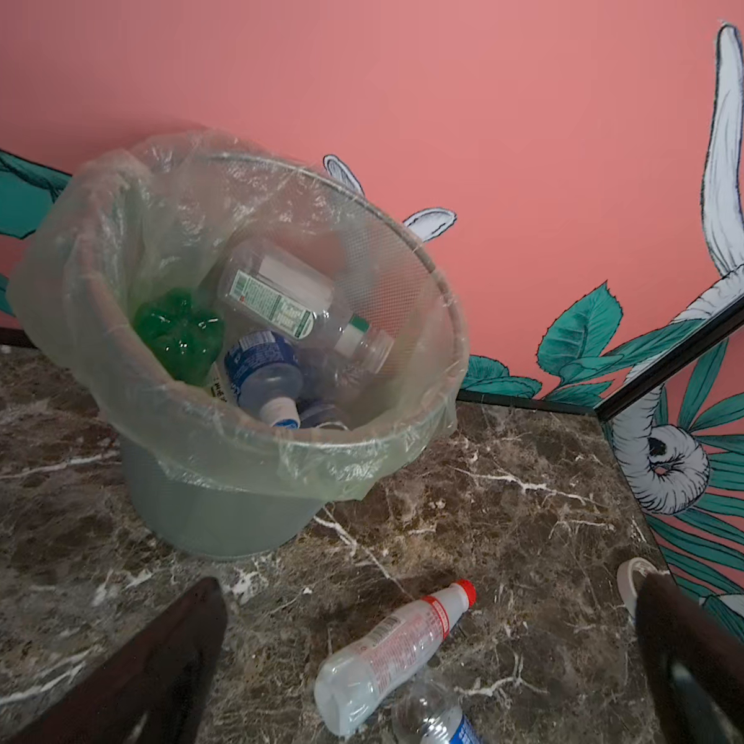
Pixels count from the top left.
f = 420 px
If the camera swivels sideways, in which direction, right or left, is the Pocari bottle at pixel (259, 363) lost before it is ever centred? right
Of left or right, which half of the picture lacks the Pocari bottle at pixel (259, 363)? right
